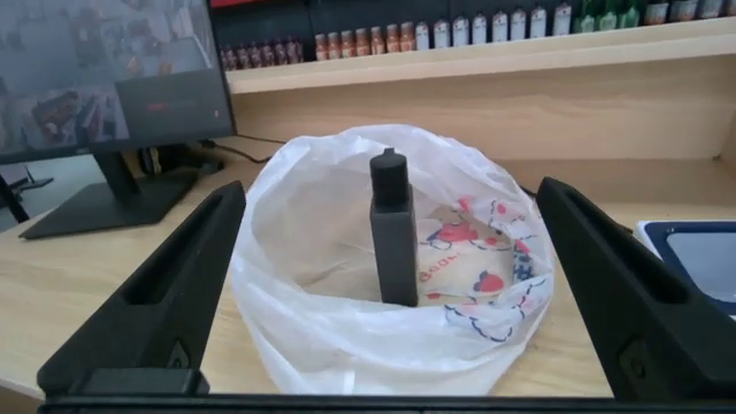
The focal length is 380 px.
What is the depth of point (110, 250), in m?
0.534
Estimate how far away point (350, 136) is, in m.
0.410
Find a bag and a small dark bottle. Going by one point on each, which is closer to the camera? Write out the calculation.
Bag: at (346, 344), depth ~ 27.5 cm
Small dark bottle: at (392, 205), depth ~ 31.9 cm
Depths: 27.5 < 31.9
Answer: bag
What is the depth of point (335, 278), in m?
0.401
